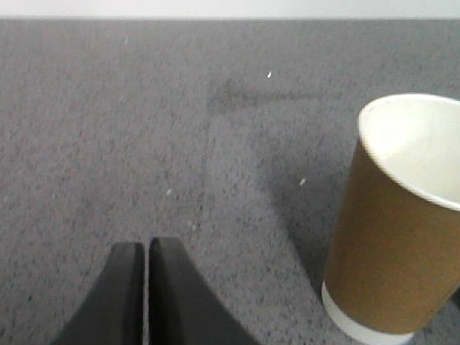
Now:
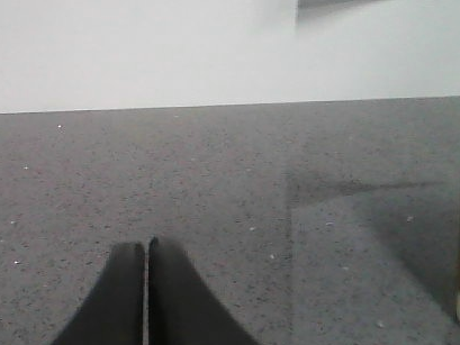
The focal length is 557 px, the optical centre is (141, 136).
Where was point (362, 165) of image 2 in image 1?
[274, 112]
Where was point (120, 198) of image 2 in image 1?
[51, 149]
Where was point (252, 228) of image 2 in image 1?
[169, 191]
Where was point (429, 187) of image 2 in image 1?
[326, 142]
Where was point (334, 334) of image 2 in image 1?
hidden
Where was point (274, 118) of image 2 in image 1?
[203, 42]
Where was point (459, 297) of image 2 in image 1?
[324, 282]
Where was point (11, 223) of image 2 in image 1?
out of view
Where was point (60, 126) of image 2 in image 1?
out of view
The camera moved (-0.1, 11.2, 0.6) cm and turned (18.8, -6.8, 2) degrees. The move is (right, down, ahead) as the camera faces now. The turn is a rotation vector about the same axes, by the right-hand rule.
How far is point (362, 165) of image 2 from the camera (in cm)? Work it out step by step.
Match in image 1: (274, 112)
Lens distortion: small
Without the rotation = (274, 112) rotated by (-18.8, 6.8, -2) degrees = (356, 296)
Parallax in y = 296 - 165 = 131 px
Pixels from centre = 296 - 136 = 160 px
Depth = (focal length * move down - pixels from centre * move ahead) / parallax = (557 * 11.2 - 160 * 0.6) / 131 = (6238.4 - 96) / 131 = 6142.4 / 131 = 46.9 cm
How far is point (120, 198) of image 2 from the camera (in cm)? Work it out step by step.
Match in image 1: (51, 149)
Lens distortion: small
Without the rotation = (51, 149) rotated by (-18.8, 6.8, -2) degrees = (119, 341)
Parallax in y = 341 - 198 = 143 px
Pixels from centre = 341 - 136 = 205 px
Depth = (focal length * move down - pixels from centre * move ahead) / parallax = (557 * 11.2 - 205 * 0.6) / 143 = (6238.4 - 123) / 143 = 6115.4 / 143 = 42.8 cm
